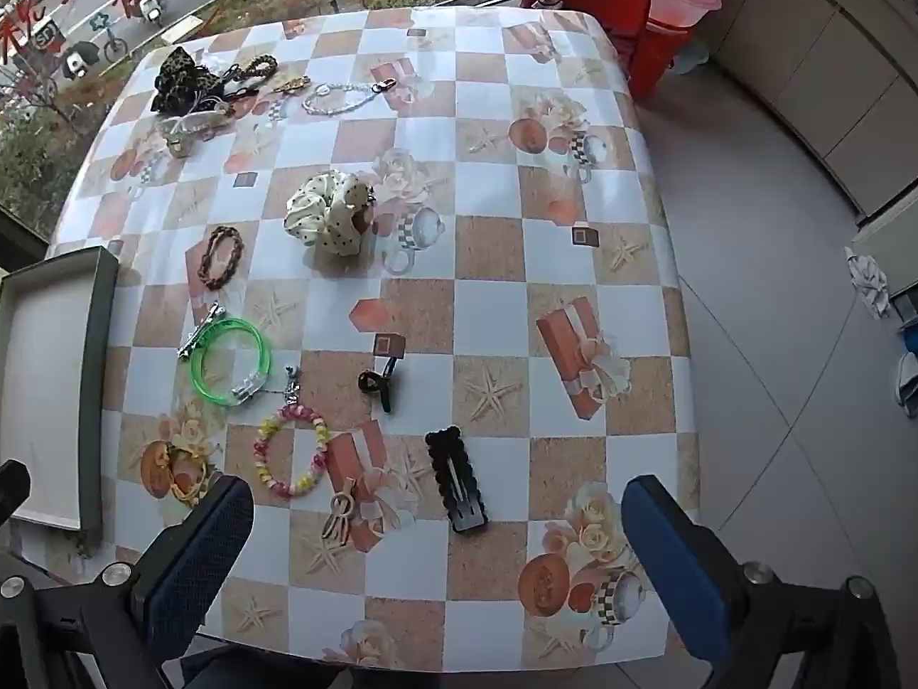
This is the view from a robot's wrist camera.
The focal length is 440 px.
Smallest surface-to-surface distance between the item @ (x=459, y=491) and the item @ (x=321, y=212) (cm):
16.5
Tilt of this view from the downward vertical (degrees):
16
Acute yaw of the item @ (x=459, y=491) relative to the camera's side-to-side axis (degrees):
71
